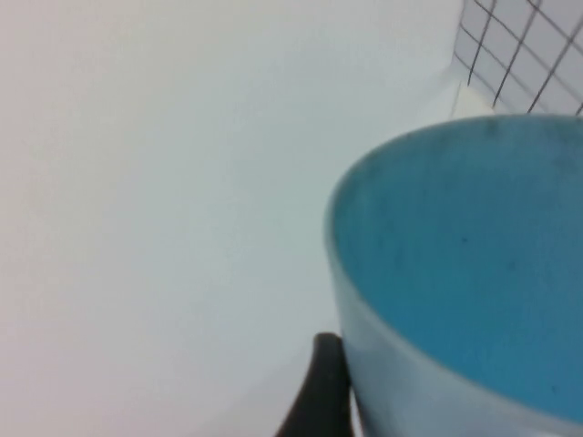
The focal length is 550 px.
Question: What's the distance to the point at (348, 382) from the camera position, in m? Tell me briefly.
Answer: About 0.104 m.

